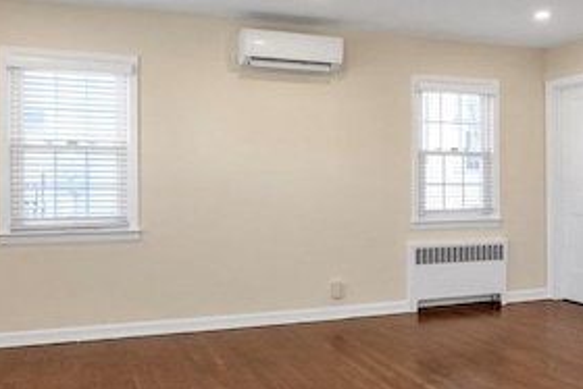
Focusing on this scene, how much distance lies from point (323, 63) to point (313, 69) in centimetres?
11

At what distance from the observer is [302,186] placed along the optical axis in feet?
16.5

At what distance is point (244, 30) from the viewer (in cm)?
464

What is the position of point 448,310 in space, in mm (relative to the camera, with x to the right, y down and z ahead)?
(1471, 1084, 5434)

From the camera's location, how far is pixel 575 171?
18.5 ft

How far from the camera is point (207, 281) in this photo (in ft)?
15.6

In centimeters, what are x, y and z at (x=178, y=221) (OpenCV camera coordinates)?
(-92, 21, 467)

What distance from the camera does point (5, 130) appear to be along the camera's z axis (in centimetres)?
421

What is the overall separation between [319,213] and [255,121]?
984mm

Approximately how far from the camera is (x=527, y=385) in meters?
3.47

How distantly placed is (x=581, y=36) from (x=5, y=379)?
5.47m

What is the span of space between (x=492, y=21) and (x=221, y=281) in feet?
10.4

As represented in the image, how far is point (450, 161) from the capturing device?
5577 mm

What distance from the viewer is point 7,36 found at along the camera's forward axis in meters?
4.21

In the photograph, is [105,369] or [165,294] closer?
[105,369]

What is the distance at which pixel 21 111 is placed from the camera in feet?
14.1

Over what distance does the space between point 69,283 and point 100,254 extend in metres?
0.31

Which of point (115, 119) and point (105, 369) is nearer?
point (105, 369)

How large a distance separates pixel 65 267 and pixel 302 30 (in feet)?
9.02

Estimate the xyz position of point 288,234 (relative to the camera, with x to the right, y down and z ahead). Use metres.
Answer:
(-0.03, 0.33, 4.99)
